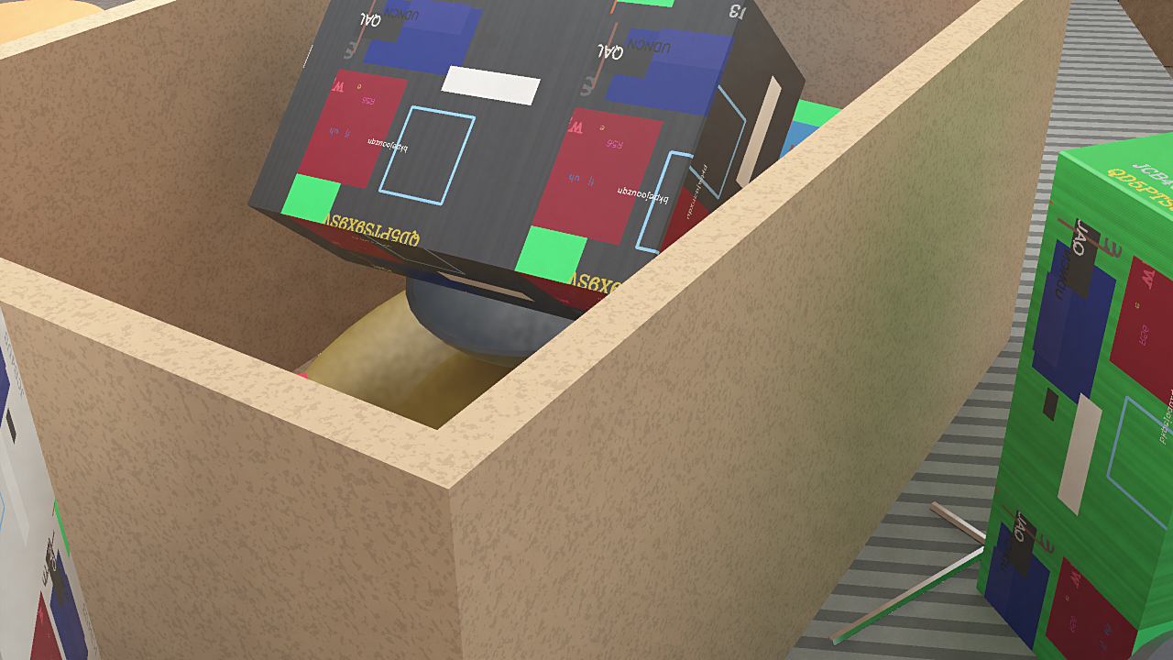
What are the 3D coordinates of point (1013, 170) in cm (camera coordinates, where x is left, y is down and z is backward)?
(-16.1, -6.0, -49.1)

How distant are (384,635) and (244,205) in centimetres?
29.3

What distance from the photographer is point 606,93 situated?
388 millimetres

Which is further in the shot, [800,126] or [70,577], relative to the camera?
[800,126]

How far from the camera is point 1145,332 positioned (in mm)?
335

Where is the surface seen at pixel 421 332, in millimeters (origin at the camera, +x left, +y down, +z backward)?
(65, 1, -512)

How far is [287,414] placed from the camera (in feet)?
0.763

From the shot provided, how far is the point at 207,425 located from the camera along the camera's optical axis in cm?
24.6

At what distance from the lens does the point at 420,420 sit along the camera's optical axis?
0.471m

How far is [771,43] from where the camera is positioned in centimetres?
39.5

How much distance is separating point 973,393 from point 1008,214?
7.8 cm

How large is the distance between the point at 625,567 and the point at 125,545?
111mm

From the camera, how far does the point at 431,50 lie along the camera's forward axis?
0.424 m

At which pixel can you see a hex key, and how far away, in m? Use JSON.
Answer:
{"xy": [921, 586], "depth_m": 0.434}

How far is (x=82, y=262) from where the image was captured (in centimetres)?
44.4

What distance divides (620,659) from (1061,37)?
32.6 centimetres

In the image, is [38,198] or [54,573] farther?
[38,198]

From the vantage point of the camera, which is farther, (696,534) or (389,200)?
(389,200)
